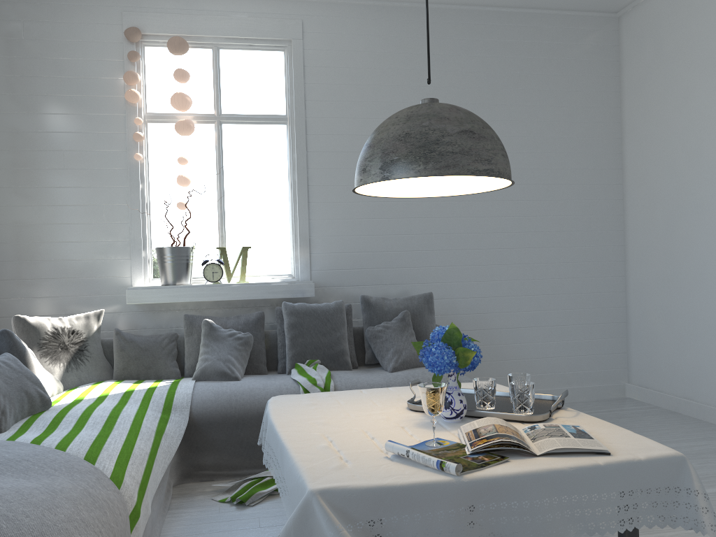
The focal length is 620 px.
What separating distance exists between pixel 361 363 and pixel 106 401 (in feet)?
6.57

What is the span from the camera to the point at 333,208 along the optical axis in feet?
17.9

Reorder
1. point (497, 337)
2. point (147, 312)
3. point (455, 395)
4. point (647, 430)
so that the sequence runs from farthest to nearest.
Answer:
point (497, 337) > point (147, 312) > point (647, 430) > point (455, 395)

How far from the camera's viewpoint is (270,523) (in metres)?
3.20

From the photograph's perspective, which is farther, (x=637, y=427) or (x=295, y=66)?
(x=295, y=66)

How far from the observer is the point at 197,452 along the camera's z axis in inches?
152

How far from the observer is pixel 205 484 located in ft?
12.6

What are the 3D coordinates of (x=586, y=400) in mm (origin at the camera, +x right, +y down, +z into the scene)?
(2166, 1144, 5881)

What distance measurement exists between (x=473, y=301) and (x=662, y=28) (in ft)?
9.39

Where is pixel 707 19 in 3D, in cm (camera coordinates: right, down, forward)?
(273, -203, 485)

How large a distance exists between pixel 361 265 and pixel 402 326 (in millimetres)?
829

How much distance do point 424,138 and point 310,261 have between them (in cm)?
342

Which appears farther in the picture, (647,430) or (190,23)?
(190,23)

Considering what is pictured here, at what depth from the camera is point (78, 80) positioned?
5044 millimetres

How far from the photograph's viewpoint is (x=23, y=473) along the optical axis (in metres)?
2.43

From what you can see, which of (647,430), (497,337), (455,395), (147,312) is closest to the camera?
(455,395)

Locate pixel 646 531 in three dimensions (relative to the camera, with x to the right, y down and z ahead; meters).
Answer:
(1.38, 1.20, 2.96)

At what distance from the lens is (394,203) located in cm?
555

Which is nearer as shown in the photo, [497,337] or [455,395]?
[455,395]

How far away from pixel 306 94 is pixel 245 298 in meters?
1.86

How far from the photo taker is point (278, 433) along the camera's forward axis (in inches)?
88.2

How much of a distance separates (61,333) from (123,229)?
1.07m

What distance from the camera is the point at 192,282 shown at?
5.24 meters
